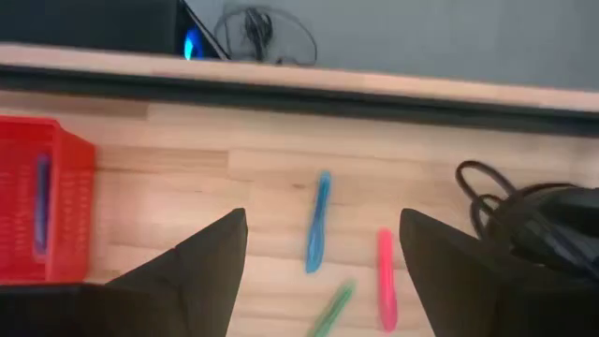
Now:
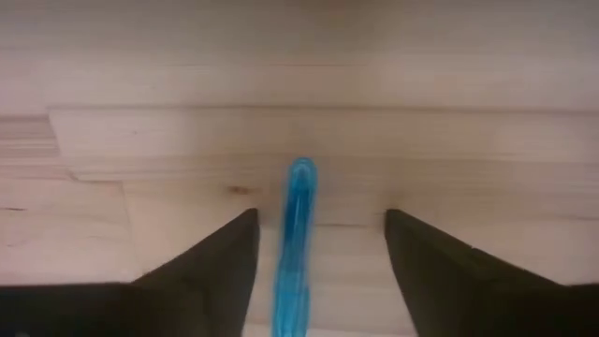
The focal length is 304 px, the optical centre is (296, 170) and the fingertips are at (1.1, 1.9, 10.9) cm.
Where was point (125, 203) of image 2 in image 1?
[248, 190]
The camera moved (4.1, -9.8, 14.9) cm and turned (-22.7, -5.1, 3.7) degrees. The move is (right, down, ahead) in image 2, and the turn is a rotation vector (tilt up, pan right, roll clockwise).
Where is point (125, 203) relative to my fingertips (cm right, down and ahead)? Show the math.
Match in image 1: (248, 190)
Lens distortion: small
Corrected for the turn = (248, 190) rotated by (22.7, 5.1, -3.7) degrees = (271, 69)
Parallax in x = 271 - 125 = 146 px
Pixels from centre = 271 - 296 = -25 px
Depth = (focal length * move right - pixels from centre * move ahead) / parallax = (304 * 4.1 - (-25) * 14.9) / 146 = (1246.4 - (-372.5)) / 146 = 1618.9 / 146 = 11.1 cm
Right of the camera = (x - centre x) * depth / focal length = (125 - 296) * 11.1 / 304 = -6.2 cm
Down from the camera = (y - centre y) * depth / focal length = (203 - 170) * 11.1 / 304 = 1.2 cm
Offset = (right, down, depth) - fingertips = (-6.2, 1.2, 11.1) - (1.1, 1.9, 10.9) = (-7.3, -0.7, 0.2) cm
Would closing now pinch that exact spot? no
